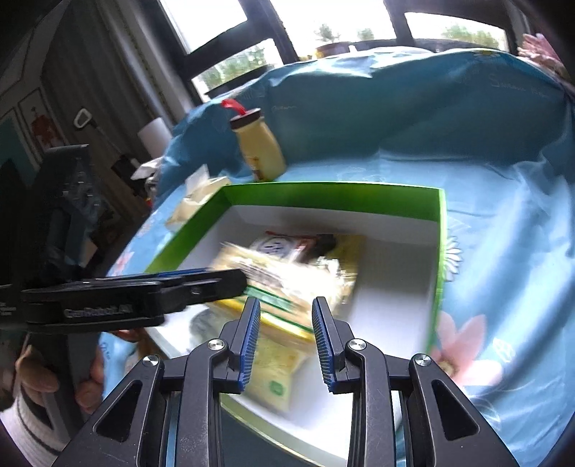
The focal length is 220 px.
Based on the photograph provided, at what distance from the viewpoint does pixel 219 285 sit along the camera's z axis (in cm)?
12.7

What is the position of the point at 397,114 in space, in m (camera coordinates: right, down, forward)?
(0.200, -0.235, 0.308)

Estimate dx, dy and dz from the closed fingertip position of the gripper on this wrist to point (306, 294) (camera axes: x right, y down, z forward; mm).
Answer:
(13, -4, 17)

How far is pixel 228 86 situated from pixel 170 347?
1.388 metres

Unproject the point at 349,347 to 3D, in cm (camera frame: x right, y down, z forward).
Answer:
(2.5, 3.9, 7.6)

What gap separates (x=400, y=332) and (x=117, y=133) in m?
1.857

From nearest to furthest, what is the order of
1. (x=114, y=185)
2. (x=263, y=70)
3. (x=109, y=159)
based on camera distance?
(x=263, y=70) → (x=109, y=159) → (x=114, y=185)

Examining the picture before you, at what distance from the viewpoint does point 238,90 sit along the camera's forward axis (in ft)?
1.505

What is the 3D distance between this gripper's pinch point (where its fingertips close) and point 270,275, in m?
0.036

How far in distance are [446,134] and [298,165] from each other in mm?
289

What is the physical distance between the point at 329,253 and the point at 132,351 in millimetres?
286

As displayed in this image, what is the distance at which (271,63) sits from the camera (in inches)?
35.28

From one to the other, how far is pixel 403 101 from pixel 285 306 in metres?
0.395

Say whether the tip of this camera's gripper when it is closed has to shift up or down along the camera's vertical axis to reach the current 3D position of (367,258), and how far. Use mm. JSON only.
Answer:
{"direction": "up", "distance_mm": 24}

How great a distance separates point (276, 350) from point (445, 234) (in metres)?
0.147

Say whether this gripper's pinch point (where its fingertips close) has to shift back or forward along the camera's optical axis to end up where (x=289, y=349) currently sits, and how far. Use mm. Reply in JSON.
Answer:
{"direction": "forward", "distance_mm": 23}

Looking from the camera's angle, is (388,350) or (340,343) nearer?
(340,343)

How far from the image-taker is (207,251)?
291 millimetres

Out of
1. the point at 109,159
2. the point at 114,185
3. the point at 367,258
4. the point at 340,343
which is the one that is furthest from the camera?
the point at 114,185

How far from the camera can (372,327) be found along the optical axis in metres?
0.164

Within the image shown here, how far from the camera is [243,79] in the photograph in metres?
0.987

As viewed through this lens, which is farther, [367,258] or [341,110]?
[341,110]

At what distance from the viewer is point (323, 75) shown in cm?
34.6

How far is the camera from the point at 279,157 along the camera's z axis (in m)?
0.398

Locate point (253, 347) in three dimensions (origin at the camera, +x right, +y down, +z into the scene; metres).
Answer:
(-0.014, 0.044, 0.089)

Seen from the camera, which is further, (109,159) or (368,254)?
(109,159)

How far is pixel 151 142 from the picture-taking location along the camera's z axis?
3.070 feet
